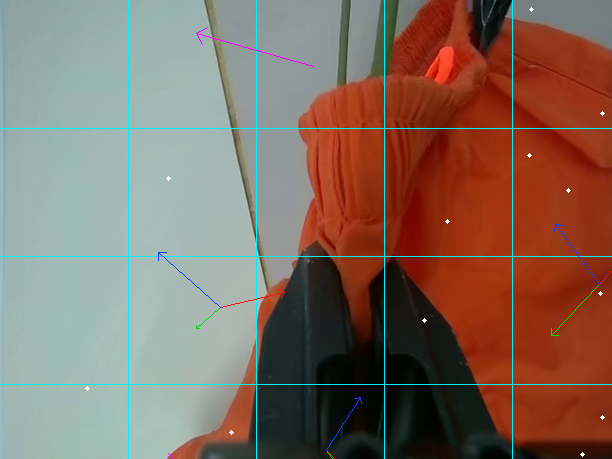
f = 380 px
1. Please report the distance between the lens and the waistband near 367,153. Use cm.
Maybe 6.8 centimeters.
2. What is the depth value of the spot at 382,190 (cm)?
The camera is 6.9 centimeters from the spot at 382,190.
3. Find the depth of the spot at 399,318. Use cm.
Depth: 6.5 centimeters.
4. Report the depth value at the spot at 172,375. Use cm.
That's 32.6 centimeters.
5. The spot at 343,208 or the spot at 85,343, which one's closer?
Pretty sure it's the spot at 343,208.
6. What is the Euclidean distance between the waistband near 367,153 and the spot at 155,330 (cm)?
33.1 centimeters
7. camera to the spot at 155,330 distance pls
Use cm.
The spot at 155,330 sits about 34.4 centimeters away.
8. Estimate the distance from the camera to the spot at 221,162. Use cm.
Around 35.2 centimeters.
